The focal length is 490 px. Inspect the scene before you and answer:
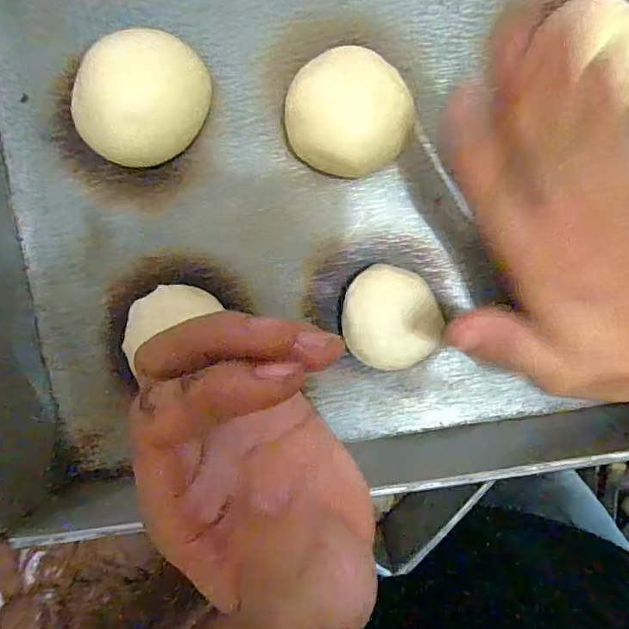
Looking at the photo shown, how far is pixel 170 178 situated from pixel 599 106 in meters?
0.223

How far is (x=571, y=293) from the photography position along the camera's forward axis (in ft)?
0.735

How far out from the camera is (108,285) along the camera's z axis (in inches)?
11.39

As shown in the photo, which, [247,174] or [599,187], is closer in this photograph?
[599,187]

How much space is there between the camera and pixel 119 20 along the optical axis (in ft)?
0.891

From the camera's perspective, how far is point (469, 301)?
11.44 inches

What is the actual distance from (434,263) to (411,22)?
0.446ft

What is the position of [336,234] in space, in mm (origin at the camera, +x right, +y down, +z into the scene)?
(13, -47, 289)

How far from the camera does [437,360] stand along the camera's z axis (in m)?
0.292

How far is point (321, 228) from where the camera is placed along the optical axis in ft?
0.947

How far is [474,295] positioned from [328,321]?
0.089 m

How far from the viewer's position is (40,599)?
56.5cm

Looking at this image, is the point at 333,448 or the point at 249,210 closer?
the point at 333,448

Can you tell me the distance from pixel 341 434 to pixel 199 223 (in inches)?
5.76

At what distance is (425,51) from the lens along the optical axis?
0.280m

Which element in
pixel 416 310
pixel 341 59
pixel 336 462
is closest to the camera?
pixel 336 462

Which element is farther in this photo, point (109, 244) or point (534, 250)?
point (109, 244)

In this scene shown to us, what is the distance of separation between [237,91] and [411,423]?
215mm

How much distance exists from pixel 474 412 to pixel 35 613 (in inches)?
21.92

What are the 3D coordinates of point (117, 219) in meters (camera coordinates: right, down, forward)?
(-0.111, -0.054, 0.287)

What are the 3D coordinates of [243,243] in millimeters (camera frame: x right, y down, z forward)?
(-41, -41, 288)

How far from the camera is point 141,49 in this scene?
24.9 centimetres

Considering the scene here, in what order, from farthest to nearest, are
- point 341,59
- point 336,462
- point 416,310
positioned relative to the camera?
point 416,310, point 341,59, point 336,462
